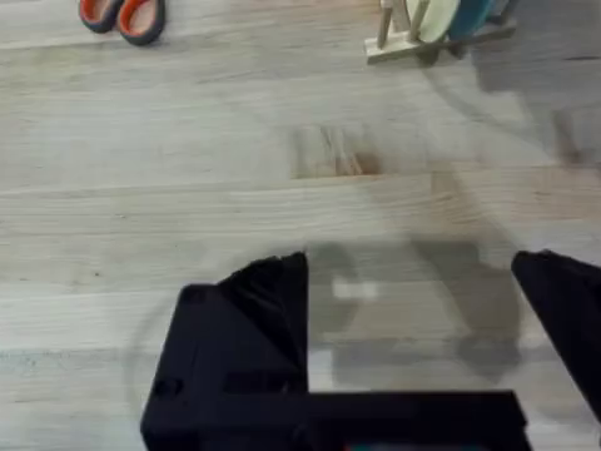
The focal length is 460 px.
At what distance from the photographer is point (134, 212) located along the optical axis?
40.1 cm

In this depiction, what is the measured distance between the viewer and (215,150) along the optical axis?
1.316 ft

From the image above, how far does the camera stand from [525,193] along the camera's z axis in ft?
1.23

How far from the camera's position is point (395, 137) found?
389mm

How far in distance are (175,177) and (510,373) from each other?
1.057 ft

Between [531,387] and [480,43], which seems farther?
[480,43]

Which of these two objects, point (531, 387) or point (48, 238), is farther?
point (48, 238)

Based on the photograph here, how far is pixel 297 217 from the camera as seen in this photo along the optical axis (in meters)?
0.39

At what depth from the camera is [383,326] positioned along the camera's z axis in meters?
0.37

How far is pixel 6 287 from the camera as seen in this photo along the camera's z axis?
0.40m

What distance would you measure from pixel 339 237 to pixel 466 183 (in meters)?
0.12

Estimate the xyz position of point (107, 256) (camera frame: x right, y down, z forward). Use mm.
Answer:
(-168, 27, 399)

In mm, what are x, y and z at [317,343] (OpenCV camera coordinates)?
(14, 98, 375)

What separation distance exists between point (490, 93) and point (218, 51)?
24.0cm

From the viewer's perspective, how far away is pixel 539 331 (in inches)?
14.24

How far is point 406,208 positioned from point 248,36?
0.680 ft

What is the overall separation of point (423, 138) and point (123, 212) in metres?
0.27

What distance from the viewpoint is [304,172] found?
392 millimetres

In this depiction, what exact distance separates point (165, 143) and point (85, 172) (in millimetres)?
76

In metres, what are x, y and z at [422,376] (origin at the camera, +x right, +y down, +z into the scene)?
(0.099, 0.122, 0.365)
